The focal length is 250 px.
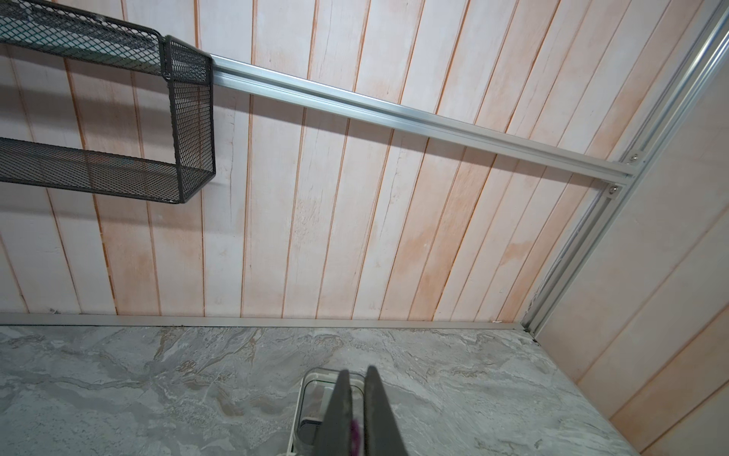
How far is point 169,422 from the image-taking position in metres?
0.312

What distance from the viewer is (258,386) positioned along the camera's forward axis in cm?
37.2

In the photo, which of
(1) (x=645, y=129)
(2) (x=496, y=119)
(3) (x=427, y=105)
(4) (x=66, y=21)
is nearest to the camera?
(4) (x=66, y=21)

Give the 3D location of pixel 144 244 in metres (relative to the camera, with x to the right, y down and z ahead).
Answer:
(-0.338, 0.016, 0.404)

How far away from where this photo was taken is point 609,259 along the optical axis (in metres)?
0.526

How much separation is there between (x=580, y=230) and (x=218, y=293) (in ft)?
2.463

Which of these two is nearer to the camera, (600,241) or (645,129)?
(645,129)

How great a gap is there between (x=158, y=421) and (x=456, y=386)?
0.436 meters

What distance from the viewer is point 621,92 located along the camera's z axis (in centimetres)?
44.0

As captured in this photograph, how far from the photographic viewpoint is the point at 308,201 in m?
0.426

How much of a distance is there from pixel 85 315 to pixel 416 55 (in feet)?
2.106

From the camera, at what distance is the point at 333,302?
1.700 feet

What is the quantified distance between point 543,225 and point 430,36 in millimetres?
424

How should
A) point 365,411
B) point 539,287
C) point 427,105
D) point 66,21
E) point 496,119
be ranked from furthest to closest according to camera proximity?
point 539,287, point 496,119, point 427,105, point 66,21, point 365,411

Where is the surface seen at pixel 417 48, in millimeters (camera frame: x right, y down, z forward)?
(84, -242, 358)

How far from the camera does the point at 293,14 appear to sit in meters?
0.318

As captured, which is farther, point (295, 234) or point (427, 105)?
point (295, 234)

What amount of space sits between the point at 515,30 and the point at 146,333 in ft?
2.310

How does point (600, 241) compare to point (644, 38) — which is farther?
point (600, 241)

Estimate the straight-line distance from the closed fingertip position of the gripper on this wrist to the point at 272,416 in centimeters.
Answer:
32.6

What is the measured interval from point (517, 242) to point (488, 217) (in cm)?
10.5

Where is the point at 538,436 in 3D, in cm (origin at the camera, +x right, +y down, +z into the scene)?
(28.3, 29.7, 39.8)

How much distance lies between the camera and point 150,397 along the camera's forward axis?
1.085ft

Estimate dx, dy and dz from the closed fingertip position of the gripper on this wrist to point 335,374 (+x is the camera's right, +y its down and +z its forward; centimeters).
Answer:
(-2.6, 10.2, 19.9)

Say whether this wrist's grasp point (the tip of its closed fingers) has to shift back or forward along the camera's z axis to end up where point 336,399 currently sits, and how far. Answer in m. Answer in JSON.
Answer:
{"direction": "back", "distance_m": 0.019}

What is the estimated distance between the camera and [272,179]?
0.401 meters

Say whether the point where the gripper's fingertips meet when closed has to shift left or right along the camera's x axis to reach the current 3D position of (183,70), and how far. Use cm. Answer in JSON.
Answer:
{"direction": "left", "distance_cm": 15.6}
